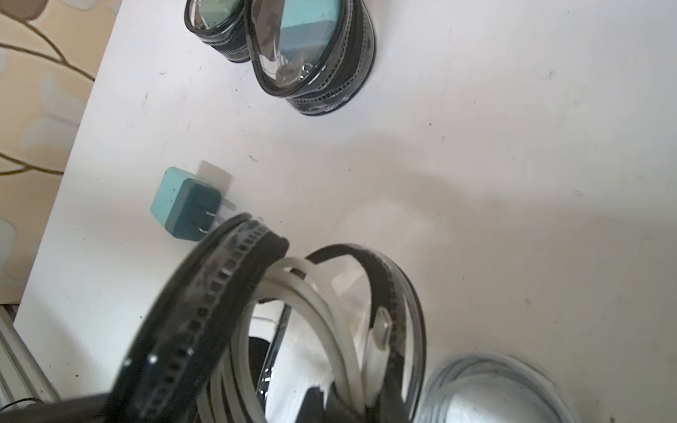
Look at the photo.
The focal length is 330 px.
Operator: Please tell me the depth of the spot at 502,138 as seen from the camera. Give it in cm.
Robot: Estimated at 15.7 centimeters.
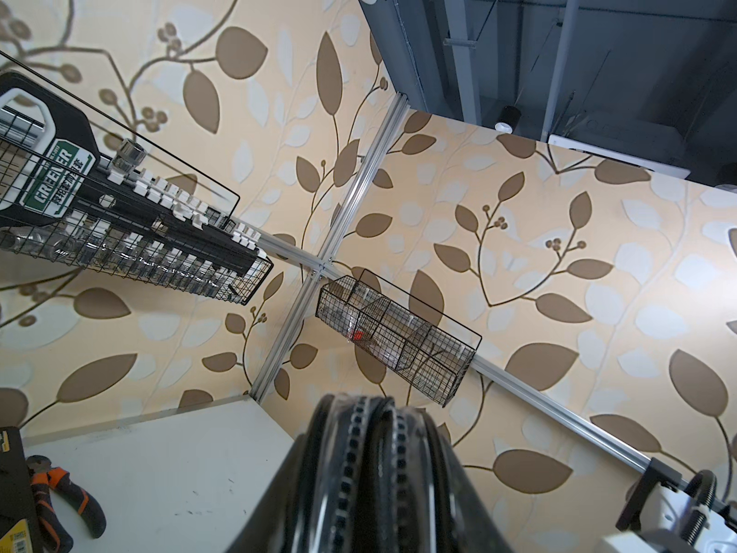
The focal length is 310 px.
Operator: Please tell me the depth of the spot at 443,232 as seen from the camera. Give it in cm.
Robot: Estimated at 81.6 centimeters.
